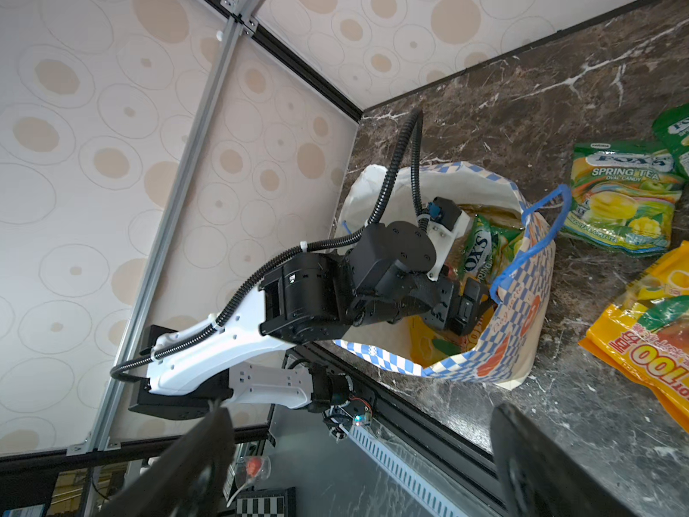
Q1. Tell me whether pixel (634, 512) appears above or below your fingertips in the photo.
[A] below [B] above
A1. [A] below

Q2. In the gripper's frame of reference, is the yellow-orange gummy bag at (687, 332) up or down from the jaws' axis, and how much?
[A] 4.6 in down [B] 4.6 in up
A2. [A] 4.6 in down

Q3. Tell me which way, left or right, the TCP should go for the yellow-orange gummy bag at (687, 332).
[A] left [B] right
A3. [B] right

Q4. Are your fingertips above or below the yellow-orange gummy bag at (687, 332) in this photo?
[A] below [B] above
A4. [A] below

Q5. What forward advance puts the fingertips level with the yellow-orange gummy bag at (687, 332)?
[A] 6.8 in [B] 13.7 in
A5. [A] 6.8 in

